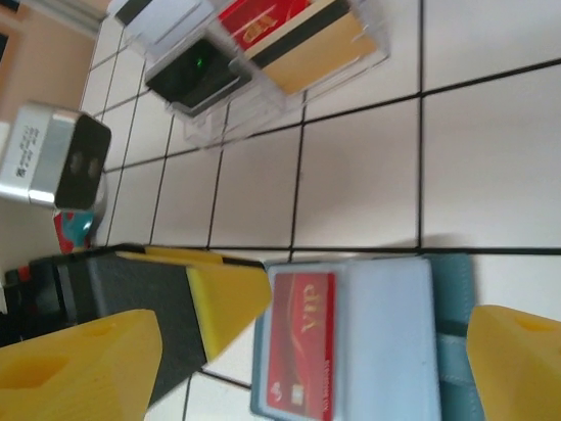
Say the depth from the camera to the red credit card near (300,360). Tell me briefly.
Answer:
Estimated at 25.3 centimeters.
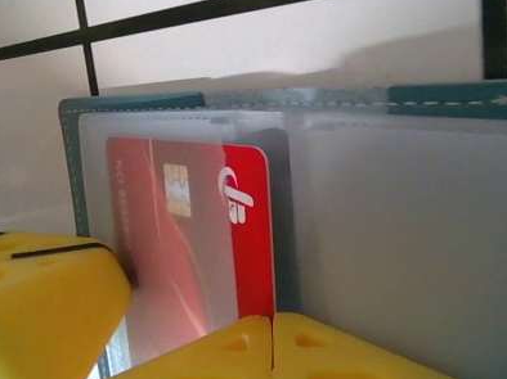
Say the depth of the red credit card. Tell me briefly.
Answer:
Estimated at 10.3 centimeters.
